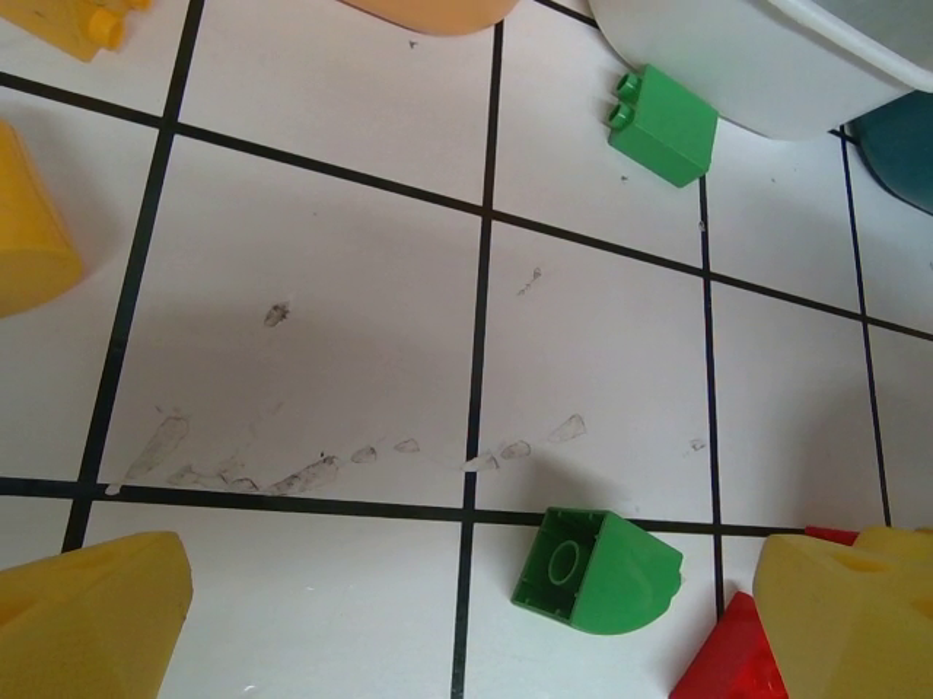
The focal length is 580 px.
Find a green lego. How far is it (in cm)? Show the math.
Pixel: (598, 571)
Endpoints: (532, 546), (670, 600)
Apparent size = √((670 - 532)² + (600 - 546)²) = 148 px
True size ≈ 4.2 cm
Distance from the camera = focal length · true size / apparent size = 580 · 4.2 / 148 = 16.5 cm
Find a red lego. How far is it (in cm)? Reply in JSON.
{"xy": [729, 663], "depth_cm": 18.4}
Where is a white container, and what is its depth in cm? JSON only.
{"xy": [758, 58], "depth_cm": 21.3}
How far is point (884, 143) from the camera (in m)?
0.28
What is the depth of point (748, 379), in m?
0.23
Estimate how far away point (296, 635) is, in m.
0.15
